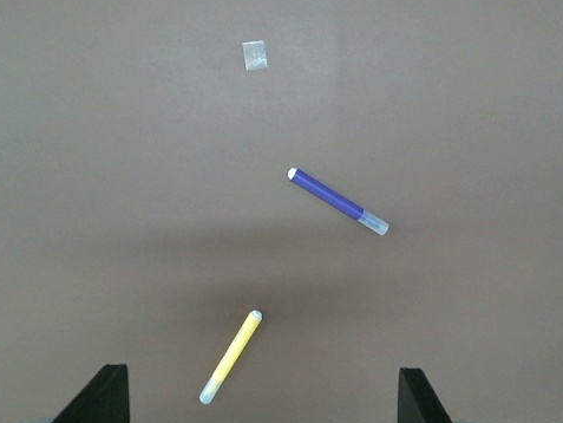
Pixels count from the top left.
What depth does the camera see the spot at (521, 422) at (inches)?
Estimated at 22.9 inches.

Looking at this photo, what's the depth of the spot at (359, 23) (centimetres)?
I'd estimate 49.8 centimetres.

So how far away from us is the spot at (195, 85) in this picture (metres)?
Roughly 0.508 metres from the viewpoint.

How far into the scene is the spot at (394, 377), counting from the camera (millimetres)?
That's 570 millimetres.

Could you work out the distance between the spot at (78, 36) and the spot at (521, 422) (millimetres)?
~710 millimetres

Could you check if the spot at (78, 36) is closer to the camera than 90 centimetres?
yes

